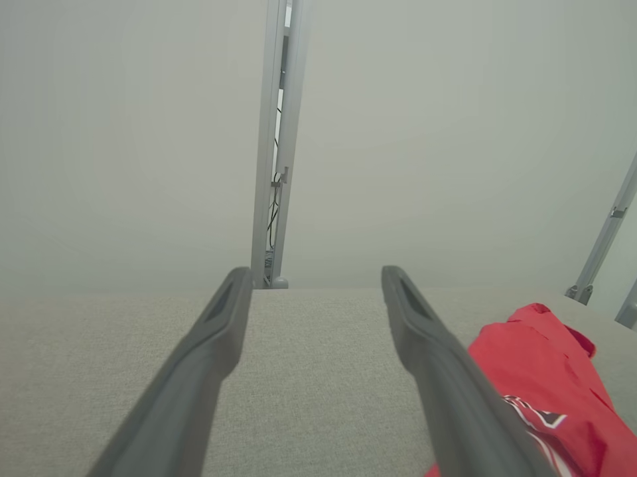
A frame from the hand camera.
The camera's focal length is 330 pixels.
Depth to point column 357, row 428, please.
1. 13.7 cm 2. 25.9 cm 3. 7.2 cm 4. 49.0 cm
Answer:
2.
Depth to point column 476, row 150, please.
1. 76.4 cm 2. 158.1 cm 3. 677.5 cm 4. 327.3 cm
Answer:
1.
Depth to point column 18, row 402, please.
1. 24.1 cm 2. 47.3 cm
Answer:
1.
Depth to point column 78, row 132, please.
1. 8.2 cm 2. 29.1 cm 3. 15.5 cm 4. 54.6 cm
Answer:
4.
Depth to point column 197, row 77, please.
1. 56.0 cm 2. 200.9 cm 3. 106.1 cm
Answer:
1.
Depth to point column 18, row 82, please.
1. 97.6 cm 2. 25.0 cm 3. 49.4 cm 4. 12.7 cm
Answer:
3.
